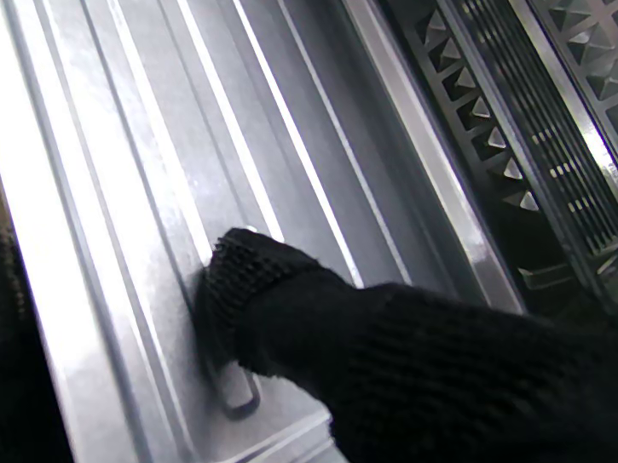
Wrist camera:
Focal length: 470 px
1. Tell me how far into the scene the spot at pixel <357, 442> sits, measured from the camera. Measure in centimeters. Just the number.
7.1
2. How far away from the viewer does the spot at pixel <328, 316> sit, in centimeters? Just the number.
8.1
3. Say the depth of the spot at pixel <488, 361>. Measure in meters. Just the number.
0.064
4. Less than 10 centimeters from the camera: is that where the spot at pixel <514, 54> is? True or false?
false
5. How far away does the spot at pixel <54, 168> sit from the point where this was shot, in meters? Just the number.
0.096
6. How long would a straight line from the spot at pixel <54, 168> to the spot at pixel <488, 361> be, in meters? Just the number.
0.090
